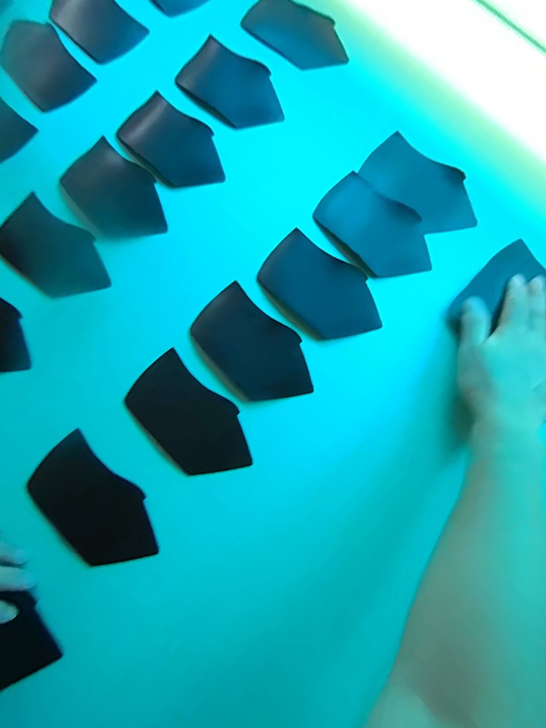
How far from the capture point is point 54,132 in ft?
1.430

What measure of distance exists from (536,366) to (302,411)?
206 mm

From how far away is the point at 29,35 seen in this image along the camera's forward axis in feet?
1.498

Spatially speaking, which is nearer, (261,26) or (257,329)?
(257,329)

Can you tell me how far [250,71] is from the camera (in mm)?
436

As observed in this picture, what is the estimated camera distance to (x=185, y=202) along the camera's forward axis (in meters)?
0.421

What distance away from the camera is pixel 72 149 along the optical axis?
16.96 inches

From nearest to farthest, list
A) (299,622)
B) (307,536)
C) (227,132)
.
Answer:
(299,622), (307,536), (227,132)

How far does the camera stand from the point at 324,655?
292 millimetres

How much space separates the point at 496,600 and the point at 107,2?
718mm

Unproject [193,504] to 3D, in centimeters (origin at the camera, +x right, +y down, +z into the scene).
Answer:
(-7.4, 13.1, 36.2)

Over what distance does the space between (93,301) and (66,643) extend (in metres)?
0.315

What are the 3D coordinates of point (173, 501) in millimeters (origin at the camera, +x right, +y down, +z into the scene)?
(-92, 127, 361)

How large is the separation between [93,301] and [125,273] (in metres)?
0.044

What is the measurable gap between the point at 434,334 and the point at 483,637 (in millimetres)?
252

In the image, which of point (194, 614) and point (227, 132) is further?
point (227, 132)

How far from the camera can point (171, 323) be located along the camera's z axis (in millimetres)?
395

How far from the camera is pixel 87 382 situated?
384 millimetres

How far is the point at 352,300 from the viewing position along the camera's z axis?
0.398 metres

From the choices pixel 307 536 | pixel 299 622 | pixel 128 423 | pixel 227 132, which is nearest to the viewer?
pixel 299 622

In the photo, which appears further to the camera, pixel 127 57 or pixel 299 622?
pixel 127 57

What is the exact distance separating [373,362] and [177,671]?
1.033 feet

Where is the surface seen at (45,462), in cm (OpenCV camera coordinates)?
(-21.5, 9.3, 36.7)
